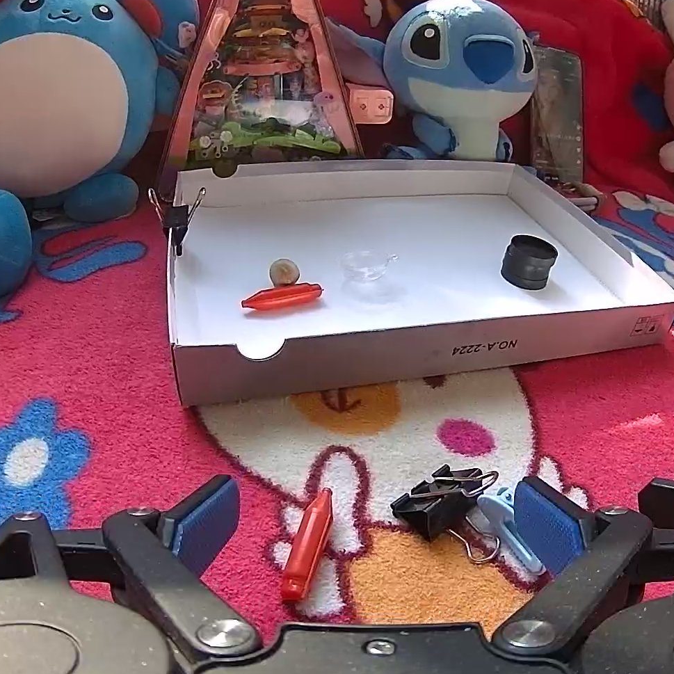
With two side-by-side cameras at this spot, which would have the bigger pixel offset between views: the pink triangular display house or the black binder clip? Return JSON.
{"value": "the black binder clip"}
Filling the blank in 'the black binder clip is to the ___ of the pink triangular display house', which word makes it true, right or left? Return JSON.
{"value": "right"}
If both were the same real size, which would look bigger in the photo: the pink triangular display house or the black binder clip? Return JSON.
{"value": "the black binder clip"}
Suppose the black binder clip gets bumped leftward in the photo. Does that move it toward the centre? Return JSON.
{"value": "yes"}
